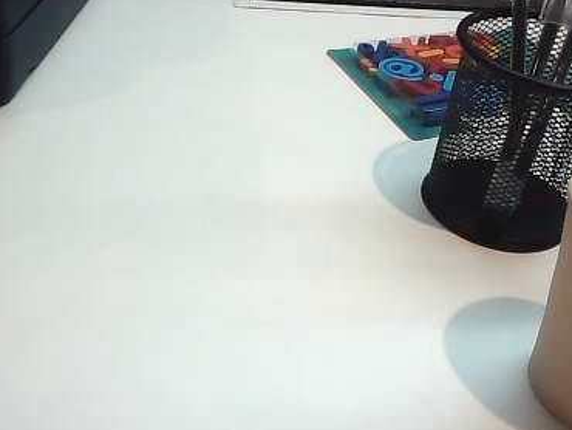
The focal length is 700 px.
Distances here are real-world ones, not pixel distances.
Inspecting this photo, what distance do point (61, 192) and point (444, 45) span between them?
1.022ft

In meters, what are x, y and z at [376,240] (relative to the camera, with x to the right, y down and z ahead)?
(0.047, 0.013, 0.361)

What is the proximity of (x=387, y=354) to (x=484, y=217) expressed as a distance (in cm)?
10.2

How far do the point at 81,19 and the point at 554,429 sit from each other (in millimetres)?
436

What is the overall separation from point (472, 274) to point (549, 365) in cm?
7.6

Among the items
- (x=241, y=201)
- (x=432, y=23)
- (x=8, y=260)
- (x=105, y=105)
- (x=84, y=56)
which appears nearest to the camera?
(x=8, y=260)

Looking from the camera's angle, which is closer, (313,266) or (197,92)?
(313,266)

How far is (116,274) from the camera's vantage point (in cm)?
32.5

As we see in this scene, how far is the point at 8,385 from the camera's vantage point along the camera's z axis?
10.75 inches

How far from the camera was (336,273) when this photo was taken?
33.9cm

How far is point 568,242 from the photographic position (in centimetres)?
25.0

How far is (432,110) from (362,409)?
0.235 meters

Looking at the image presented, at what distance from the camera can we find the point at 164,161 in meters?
0.399

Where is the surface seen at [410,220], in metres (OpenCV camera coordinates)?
(0.067, 0.003, 0.378)

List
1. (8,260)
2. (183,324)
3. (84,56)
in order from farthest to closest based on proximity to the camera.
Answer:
(84,56)
(8,260)
(183,324)

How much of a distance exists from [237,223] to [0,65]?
0.573ft

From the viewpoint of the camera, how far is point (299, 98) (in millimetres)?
471

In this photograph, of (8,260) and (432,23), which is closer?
(8,260)

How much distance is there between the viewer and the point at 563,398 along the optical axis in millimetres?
276

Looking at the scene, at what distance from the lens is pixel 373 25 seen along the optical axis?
0.582 metres

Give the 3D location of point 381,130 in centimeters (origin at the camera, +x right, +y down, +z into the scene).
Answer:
(6.1, -5.4, 44.8)

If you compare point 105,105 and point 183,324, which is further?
point 105,105

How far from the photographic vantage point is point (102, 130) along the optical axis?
41.8 centimetres
